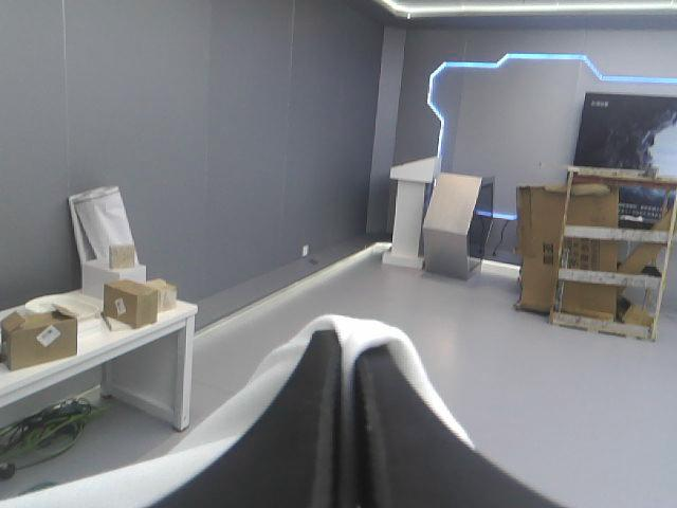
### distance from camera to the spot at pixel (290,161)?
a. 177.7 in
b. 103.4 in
a

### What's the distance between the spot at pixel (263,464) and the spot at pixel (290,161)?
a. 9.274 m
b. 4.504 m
b

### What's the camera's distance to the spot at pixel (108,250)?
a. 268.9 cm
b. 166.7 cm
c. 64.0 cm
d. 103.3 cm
a

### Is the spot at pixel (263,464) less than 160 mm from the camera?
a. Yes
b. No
a

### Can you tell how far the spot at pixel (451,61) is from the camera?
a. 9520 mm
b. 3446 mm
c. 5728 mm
c

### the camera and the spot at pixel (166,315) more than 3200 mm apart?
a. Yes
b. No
b

